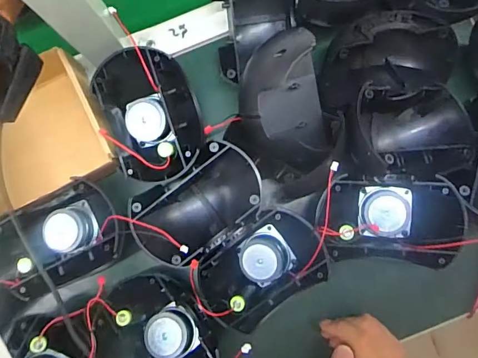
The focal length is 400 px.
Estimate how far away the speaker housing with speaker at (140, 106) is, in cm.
42.1
